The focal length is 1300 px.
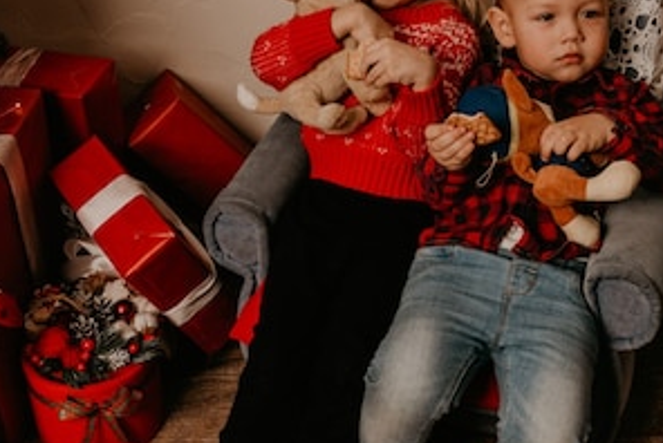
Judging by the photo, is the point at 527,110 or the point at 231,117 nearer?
the point at 527,110

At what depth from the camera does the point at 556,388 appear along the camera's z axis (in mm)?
1878

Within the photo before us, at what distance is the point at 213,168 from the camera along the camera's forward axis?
2406 mm

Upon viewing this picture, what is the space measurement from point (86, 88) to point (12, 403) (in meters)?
0.55

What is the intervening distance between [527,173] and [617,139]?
149mm

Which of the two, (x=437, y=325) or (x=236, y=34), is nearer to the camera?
(x=437, y=325)

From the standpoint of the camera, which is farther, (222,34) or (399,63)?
(222,34)

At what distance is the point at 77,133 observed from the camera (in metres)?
2.31

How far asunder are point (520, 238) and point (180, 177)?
28.3 inches

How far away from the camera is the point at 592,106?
203 centimetres

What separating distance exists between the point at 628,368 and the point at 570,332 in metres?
0.15

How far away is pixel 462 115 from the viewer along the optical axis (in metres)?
1.91

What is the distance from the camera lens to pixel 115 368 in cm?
214

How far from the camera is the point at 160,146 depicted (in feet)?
7.77

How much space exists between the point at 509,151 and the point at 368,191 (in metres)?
0.28

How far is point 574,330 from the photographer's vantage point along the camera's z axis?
192 centimetres

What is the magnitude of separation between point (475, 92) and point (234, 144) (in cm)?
64

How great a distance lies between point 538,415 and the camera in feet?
6.16

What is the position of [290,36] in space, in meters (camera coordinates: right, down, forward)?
(-0.06, -0.29, 2.02)

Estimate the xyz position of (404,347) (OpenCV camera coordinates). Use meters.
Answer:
(0.11, 0.19, 1.94)

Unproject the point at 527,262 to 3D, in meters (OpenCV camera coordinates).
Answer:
(0.30, 0.06, 2.00)
